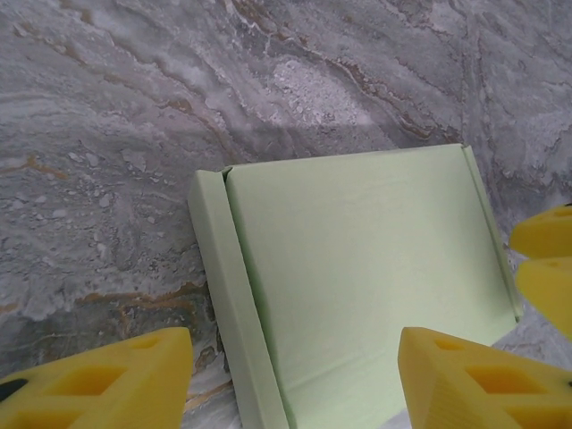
From the point at x=492, y=279, how far is the narrow folded side strip seen at x=234, y=304 (centimetres)? Round it. Tell me briefly.
Somewhere around 14 cm.
What's the straight distance from the paper box seen at x=357, y=269 over to the point at x=200, y=21 (centimetres)? Round it. Tell me briefly.
Just about 14 cm.
How far is the paper box seen at x=357, y=269 from where the picture was taken (centimetres)? Round it. Tell me briefly.
Depth: 14 cm.
how far is the point at x=259, y=213 from the point at x=356, y=58 in real life
Report lengths in centimetres. Round it. Answer in a sentence.
They're about 16 cm apart.
closest to cam between the narrow folded side strip seen at x=234, y=304 and the point at x=167, y=371? Answer in a sentence.
The point at x=167, y=371 is closer.
If you measured straight from the point at x=167, y=371 to the point at x=475, y=71 with a ruler, what would you get (centimetres)? Round it. Tell me briefly.
~34 cm
